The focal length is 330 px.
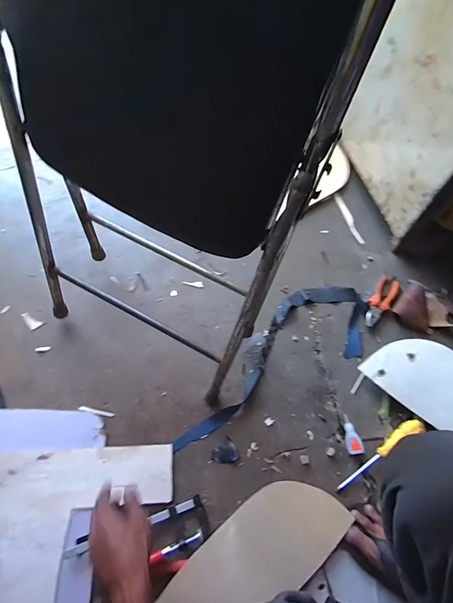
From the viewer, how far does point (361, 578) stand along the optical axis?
59.1cm

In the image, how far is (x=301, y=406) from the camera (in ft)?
2.37

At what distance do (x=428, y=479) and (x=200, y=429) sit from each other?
471 millimetres

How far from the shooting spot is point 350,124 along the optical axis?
90.0 centimetres

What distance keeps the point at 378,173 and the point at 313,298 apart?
378 millimetres

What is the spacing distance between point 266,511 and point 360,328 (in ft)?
1.49

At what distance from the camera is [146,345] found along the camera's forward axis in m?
0.78

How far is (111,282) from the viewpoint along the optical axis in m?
0.82

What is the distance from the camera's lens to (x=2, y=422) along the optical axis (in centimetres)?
66.7

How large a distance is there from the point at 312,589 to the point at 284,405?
1.049ft

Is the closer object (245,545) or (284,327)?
(245,545)

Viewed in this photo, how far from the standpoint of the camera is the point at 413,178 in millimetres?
749

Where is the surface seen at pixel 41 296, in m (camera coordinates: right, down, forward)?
(-0.458, -0.012, 0.807)

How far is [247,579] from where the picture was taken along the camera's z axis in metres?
0.56

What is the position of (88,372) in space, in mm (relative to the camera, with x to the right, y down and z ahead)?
(-313, 162, 739)

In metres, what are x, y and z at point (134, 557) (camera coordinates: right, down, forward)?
(-0.116, 0.324, 0.412)

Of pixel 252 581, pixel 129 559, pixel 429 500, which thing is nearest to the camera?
pixel 429 500

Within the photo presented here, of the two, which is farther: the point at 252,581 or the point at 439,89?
the point at 439,89

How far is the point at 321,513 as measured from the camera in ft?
2.02

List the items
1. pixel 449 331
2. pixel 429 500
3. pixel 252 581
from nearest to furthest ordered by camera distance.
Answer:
1. pixel 429 500
2. pixel 252 581
3. pixel 449 331

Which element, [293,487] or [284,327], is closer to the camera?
[293,487]

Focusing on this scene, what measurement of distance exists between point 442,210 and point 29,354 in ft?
3.62

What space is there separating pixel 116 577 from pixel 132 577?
2.1 cm
